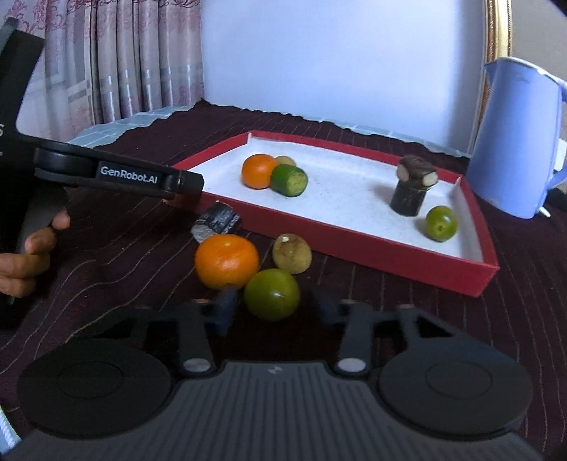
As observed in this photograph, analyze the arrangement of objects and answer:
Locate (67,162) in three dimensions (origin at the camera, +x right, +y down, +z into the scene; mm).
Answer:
(-110, -33, 106)

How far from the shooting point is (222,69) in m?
1.069

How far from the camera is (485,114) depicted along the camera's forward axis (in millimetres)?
292

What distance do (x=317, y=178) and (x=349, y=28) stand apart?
2.384ft

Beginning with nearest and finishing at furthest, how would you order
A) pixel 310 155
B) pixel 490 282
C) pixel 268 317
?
1. pixel 268 317
2. pixel 490 282
3. pixel 310 155

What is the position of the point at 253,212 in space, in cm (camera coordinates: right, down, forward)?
(-1.7, -1.0, 21.0)

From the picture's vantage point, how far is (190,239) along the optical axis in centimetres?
22.3

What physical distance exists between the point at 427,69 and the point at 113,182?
86.6 cm

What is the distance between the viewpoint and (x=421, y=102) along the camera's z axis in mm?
672

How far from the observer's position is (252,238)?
223 millimetres

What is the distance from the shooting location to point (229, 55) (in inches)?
39.82

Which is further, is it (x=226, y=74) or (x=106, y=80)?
(x=226, y=74)

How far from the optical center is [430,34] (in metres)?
0.538

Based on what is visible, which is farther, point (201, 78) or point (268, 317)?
point (201, 78)

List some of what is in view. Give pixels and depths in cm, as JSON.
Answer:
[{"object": "dark capped cylinder", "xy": [411, 190], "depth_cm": 23.2}, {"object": "red tray", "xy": [354, 245], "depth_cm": 18.5}, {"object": "yellow-brown fruit", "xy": [291, 254], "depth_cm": 18.1}, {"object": "dark chunk", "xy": [216, 223], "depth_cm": 19.6}, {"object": "green round fruit", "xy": [441, 223], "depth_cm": 20.4}]

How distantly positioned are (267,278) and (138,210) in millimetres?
200

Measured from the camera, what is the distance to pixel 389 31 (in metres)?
0.613

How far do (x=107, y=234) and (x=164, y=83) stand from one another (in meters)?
1.124
